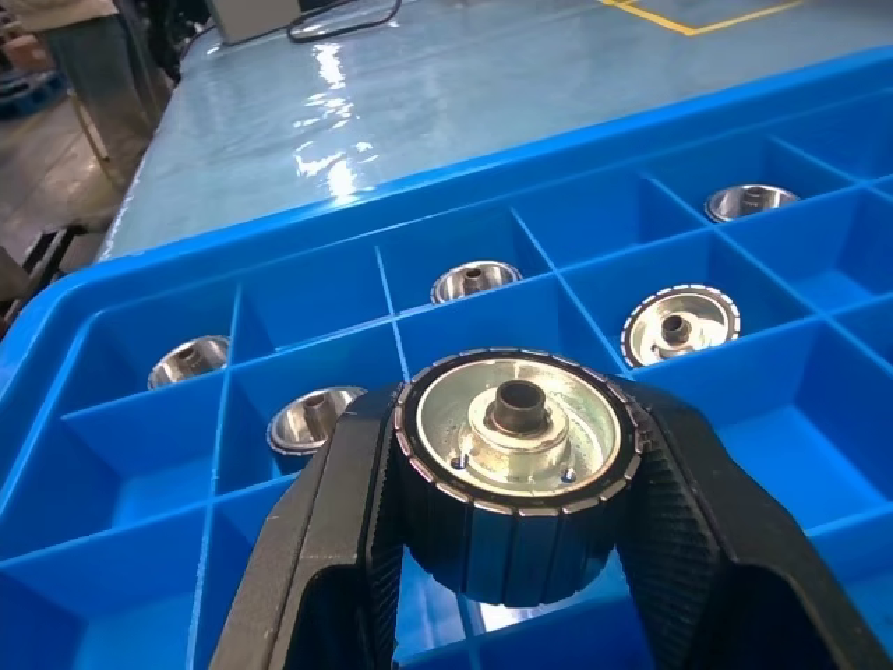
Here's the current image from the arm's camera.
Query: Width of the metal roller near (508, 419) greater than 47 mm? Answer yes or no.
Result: no
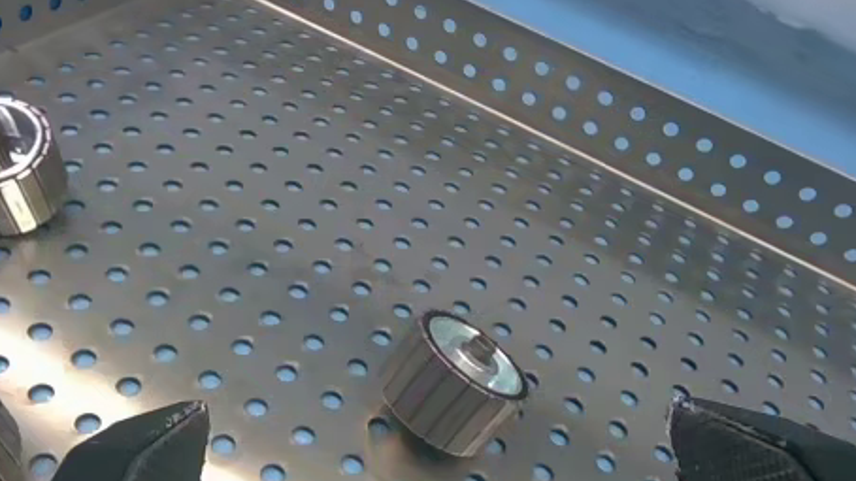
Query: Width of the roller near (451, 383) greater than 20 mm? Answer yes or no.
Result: yes
